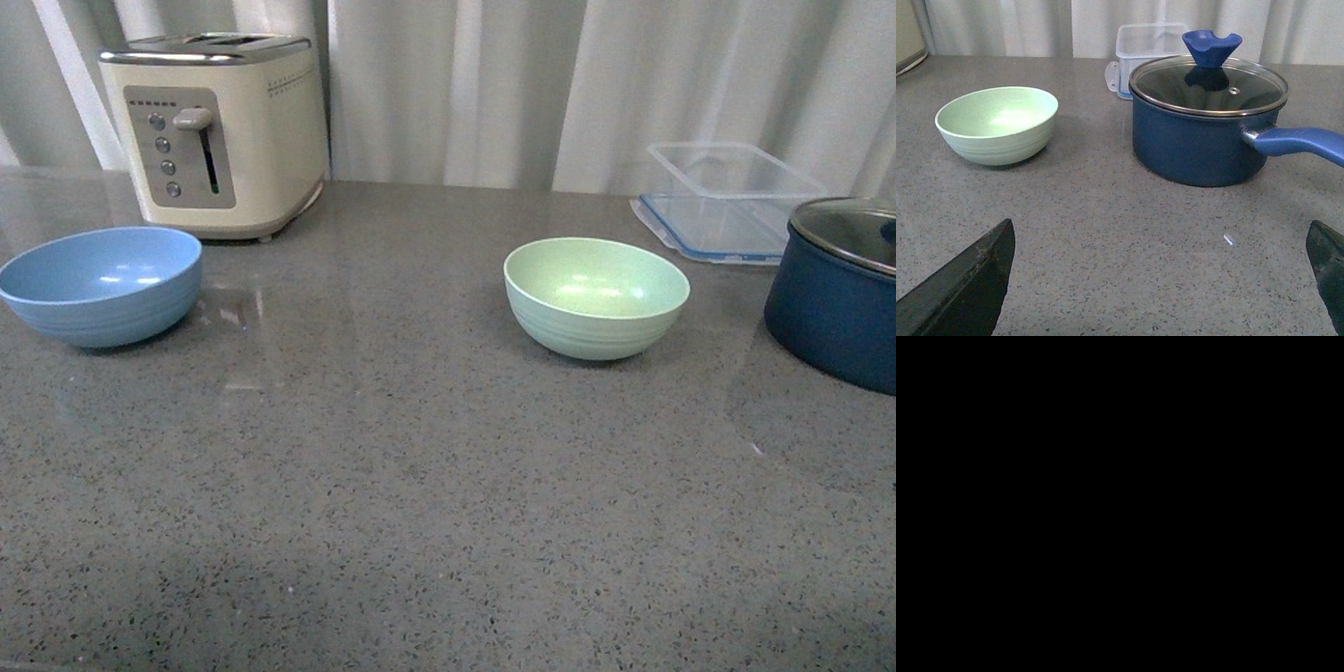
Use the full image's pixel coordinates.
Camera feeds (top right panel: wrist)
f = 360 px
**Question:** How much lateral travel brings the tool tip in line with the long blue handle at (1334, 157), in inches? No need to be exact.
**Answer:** right by 6

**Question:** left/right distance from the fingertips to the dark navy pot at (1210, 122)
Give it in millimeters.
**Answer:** right by 66

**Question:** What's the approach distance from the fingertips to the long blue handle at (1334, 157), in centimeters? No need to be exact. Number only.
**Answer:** 14

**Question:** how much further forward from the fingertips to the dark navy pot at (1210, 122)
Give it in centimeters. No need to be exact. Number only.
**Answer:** 21

